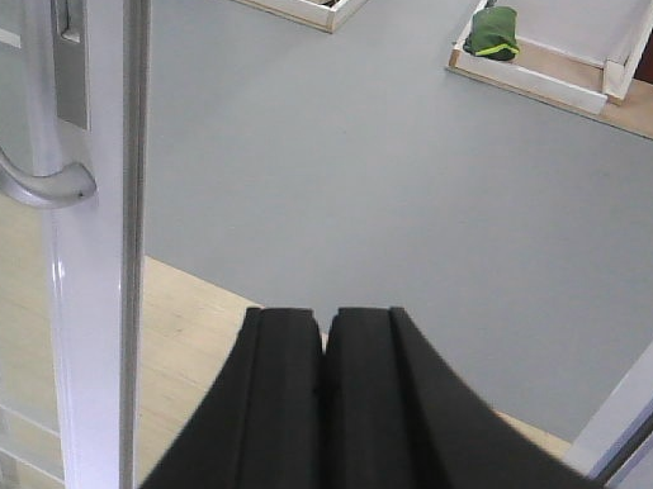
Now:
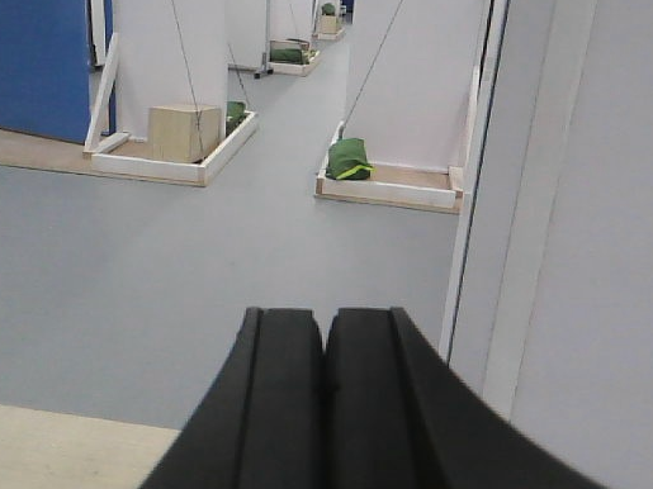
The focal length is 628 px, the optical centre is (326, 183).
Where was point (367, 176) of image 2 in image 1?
[509, 58]
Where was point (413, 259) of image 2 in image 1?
[538, 168]
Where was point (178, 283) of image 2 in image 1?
[287, 143]
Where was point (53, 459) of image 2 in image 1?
[143, 310]
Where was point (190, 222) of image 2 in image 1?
[310, 74]
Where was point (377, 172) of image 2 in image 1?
[521, 54]
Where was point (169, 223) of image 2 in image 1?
[289, 70]
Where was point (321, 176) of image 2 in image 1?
[458, 47]
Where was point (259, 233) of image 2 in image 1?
[378, 102]
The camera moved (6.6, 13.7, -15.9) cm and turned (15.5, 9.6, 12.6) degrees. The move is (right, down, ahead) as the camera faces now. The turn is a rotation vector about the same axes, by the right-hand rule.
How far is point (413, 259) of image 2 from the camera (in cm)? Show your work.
Same point in image 1: (538, 168)
Lens distortion: small
Without the rotation = (538, 168) rotated by (-15.5, -9.6, -12.6) degrees = (440, 303)
Disparity in y = 303 - 259 = 44 px
Pixels from centre = 303 - 183 = 120 px
Depth = (focal length * move down - pixels from centre * move ahead) / disparity = (628 * 13.7 - 120 * (-15.9)) / 44 = (8603.6 - (-1908)) / 44 = 10511.6 / 44 = 238.9 cm
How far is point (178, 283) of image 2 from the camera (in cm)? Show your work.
Same point in image 1: (287, 143)
Lens distortion: small
Without the rotation = (287, 143) rotated by (-15.5, -9.6, -12.6) degrees = (188, 337)
Disparity in y = 337 - 283 = 54 px
Pixels from centre = 337 - 183 = 154 px
Depth = (focal length * move down - pixels from centre * move ahead) / disparity = (628 * 13.7 - 154 * (-15.9)) / 54 = (8603.6 - (-2448.6)) / 54 = 11052.2 / 54 = 204.7 cm
